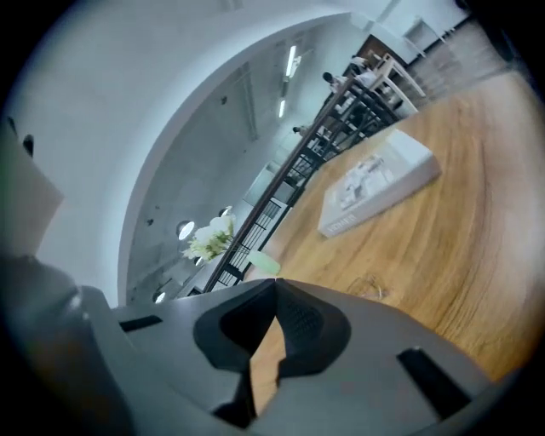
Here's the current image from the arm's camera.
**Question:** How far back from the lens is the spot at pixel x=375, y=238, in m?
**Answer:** 0.183 m

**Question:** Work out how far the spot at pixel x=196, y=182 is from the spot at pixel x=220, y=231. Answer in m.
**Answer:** 4.772 m

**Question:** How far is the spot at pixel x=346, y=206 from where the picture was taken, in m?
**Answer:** 0.253 m

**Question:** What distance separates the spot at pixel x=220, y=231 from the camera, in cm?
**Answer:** 35.3 cm

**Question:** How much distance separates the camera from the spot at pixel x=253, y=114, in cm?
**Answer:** 409.4 cm

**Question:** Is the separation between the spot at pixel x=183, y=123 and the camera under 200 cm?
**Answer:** yes

